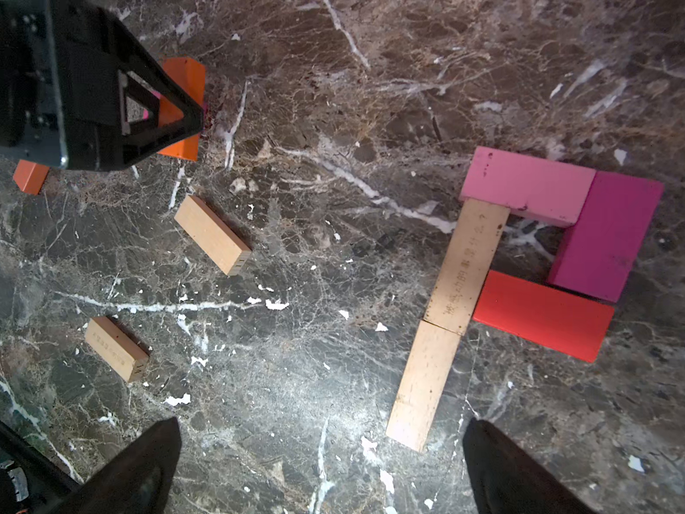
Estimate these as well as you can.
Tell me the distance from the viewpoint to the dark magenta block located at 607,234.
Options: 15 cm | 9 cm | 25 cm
15 cm

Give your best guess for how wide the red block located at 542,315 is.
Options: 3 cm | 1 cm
3 cm

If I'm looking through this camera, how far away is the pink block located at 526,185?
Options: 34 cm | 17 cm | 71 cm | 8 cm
17 cm

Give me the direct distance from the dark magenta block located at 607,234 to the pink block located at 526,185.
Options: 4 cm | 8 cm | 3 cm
4 cm

